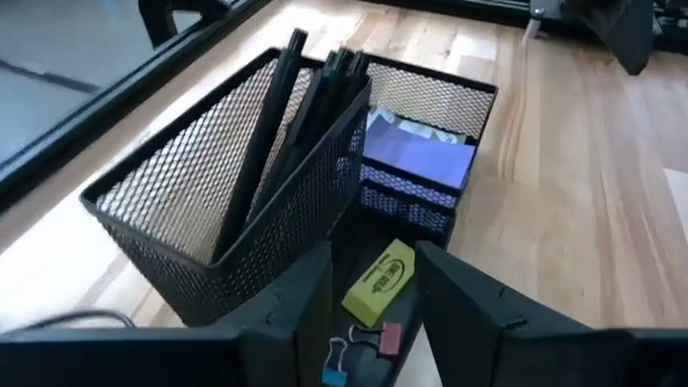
For the blue binder clip at pixel (x=335, y=366) and the purple notepad at pixel (x=418, y=158), whose distance to the camera is larger? Answer in a sentence.

The purple notepad is deeper.

Does point (x=643, y=282) fall at a range of less than 30 centimeters from the camera?

Yes.

how far away is point (x=183, y=173) from the blue binder clip at pixel (x=335, y=366)
Tell me briefly.

Best guess: 11.0 centimeters.

Check whether point (x=312, y=294) lies at a greater depth than point (x=598, y=116).

No.

What's the z-distance of point (x=506, y=374) from the camera? Answer in a sentence.

The camera is 5.7 centimeters from point (x=506, y=374).

Tell me the distance between point (x=611, y=36) and the purple notepad at pixel (x=418, y=158). Tell me briefly.

Estimated: 13.4 centimeters.

